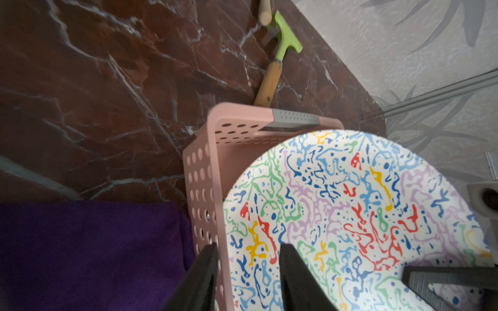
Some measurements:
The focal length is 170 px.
Would you say the purple cloth located at <92, 255> is left or right of the gripper? Tell me briefly.
Left.

How much should the hand move up or down, in its own frame, to line up with the purple cloth located at <92, 255>? Tell me briefly.
20 mm down relative to the gripper axis.

Compute the lateral displacement of the plate located at <339, 193> from the center of the fingertips. Tell me briefly.
Probably 103 mm to the right.

To point the jaws dead-on at the pink perforated basket located at <242, 130>, how much should they move horizontally and vertically in the gripper frame? Tell me briefly.
Move 5 mm to the left and 33 mm up.

